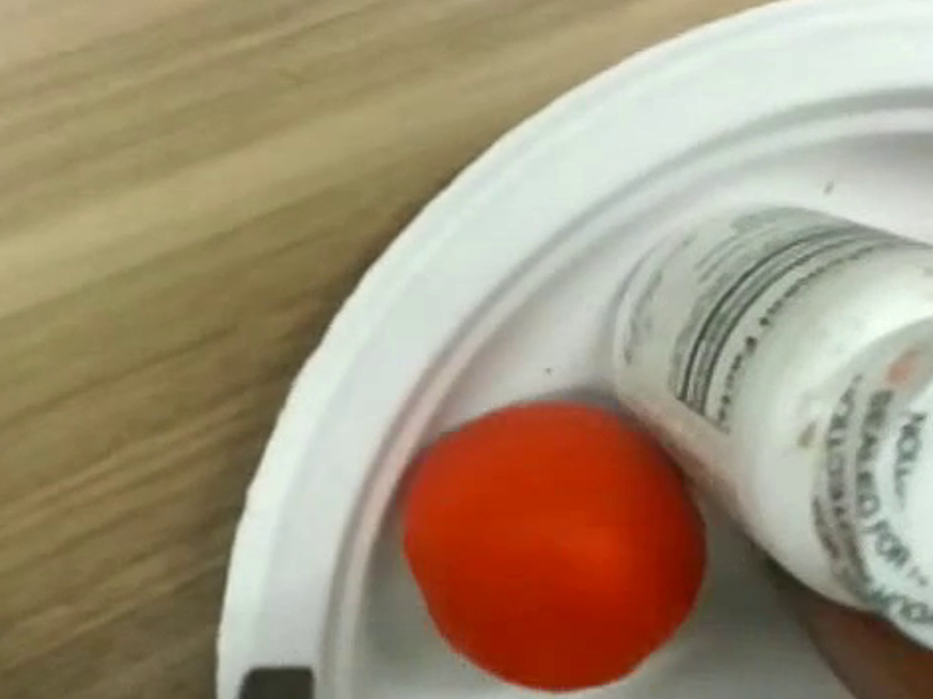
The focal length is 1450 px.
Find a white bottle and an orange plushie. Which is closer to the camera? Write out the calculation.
White bottle: pixel (825, 373), depth ~ 16.8 cm
Orange plushie: pixel (553, 545), depth ~ 19.9 cm
Comparison: 16.8 < 19.9
Closer: white bottle
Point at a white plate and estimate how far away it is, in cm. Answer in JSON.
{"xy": [924, 26], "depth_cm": 20.8}
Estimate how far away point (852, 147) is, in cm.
21.8
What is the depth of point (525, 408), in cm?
21.6
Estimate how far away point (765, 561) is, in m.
0.253
